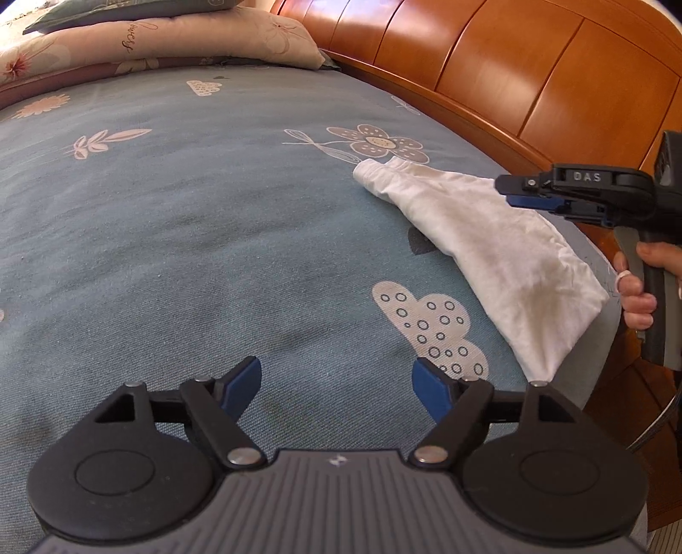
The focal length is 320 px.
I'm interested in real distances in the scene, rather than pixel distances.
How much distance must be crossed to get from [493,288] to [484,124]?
55.1cm

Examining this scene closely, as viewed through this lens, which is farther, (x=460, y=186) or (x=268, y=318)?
(x=460, y=186)

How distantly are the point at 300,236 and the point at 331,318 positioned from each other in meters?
0.08

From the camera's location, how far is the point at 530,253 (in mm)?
289

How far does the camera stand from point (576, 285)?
29.0 cm

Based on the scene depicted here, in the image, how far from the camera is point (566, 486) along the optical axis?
0.04 meters

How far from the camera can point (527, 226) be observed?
0.33 metres

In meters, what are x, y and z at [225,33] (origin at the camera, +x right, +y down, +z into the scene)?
(-0.305, -0.690, 0.614)

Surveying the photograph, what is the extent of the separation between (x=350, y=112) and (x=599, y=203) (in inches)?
19.26

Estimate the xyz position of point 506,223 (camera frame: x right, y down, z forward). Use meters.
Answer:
(0.191, -0.071, 0.318)

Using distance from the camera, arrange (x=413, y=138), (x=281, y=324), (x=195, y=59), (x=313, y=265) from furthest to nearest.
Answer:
(x=195, y=59)
(x=413, y=138)
(x=313, y=265)
(x=281, y=324)

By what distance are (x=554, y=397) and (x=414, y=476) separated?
0.05 m

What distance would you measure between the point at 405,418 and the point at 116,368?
170 millimetres

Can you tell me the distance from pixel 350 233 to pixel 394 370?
0.13 meters

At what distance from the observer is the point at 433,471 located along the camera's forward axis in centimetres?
5.7

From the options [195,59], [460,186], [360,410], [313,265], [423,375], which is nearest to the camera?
[423,375]

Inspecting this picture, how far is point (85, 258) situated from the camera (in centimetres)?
18.2

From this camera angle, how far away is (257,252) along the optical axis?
9.08 inches

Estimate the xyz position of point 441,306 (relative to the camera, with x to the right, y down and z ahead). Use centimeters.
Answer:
(8.3, 1.6, 24.3)

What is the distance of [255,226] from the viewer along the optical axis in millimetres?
249

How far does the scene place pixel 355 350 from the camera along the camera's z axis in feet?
0.65

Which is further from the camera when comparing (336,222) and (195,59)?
(195,59)
